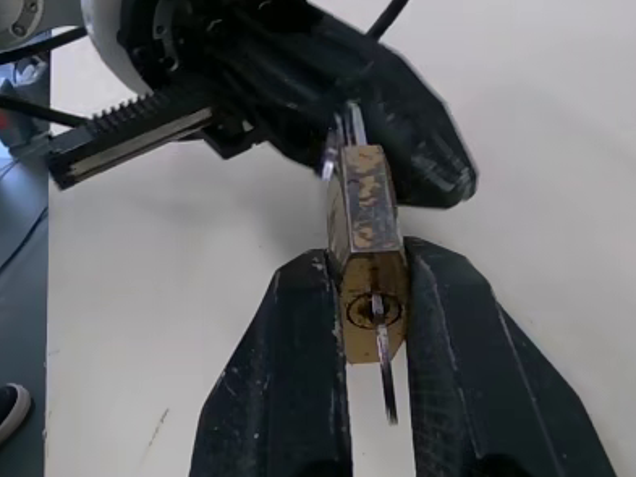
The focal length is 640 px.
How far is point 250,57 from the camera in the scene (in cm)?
14.9

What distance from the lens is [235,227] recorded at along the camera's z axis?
290 millimetres

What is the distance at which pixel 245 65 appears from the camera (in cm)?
14.8

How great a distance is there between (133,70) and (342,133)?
87 mm

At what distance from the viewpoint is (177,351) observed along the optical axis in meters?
0.255

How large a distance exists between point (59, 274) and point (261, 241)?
101 millimetres

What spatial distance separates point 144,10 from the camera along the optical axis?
0.163 metres

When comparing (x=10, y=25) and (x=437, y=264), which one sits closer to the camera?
(x=437, y=264)

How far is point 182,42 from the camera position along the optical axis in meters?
0.160

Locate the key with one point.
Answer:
(387, 382)

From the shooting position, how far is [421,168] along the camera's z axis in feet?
0.384

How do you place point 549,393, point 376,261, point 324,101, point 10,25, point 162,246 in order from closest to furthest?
1. point 549,393
2. point 376,261
3. point 324,101
4. point 10,25
5. point 162,246

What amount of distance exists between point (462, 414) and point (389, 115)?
0.230ft

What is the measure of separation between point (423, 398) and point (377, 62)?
8.1 centimetres

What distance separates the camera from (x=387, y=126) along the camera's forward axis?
121 mm

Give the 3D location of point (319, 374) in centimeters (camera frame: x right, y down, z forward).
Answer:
(0.0, 1.4, 6.9)

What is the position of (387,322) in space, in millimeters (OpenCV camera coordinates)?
(10, 12, 93)

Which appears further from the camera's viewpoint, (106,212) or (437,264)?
(106,212)

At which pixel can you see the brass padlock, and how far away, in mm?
[364, 225], 92 mm
